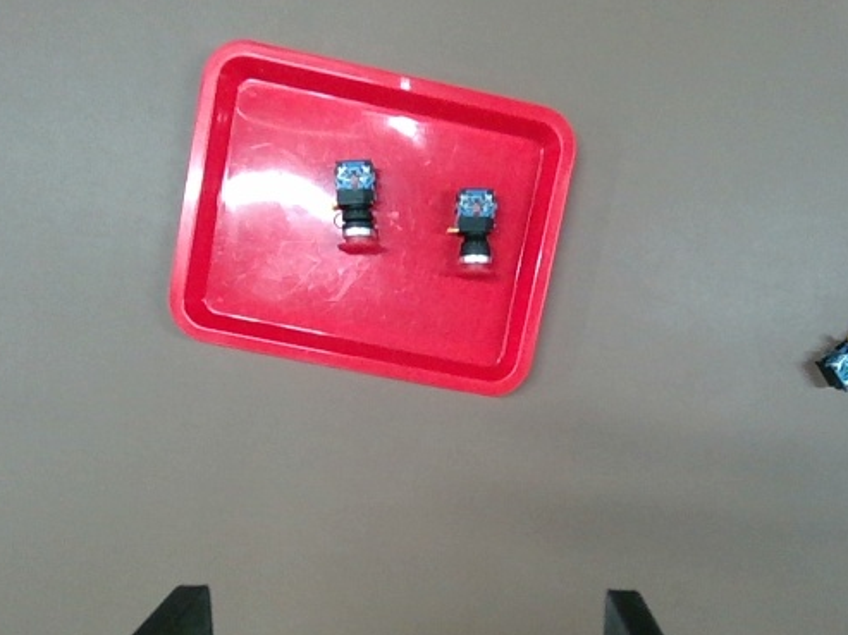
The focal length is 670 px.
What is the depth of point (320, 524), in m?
0.656
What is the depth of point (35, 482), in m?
0.632
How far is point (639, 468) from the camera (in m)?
0.670
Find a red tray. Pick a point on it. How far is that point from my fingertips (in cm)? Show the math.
Where the fingertips would meet: at (409, 629), depth: about 16.4 cm
Red tray: at (264, 283), depth: about 62.1 cm
Ahead = object depth - fingertip depth = 62.1 - 16.4 = 45.7 cm
Right of the fingertips: about -16.4 cm
Down from the fingertips: about -15.0 cm
Total distance = sqrt(ahead^2 + right^2 + down^2) = sqrt(45.7^2 + (-16.4)^2 + (-15.0)^2) = 50.8 cm
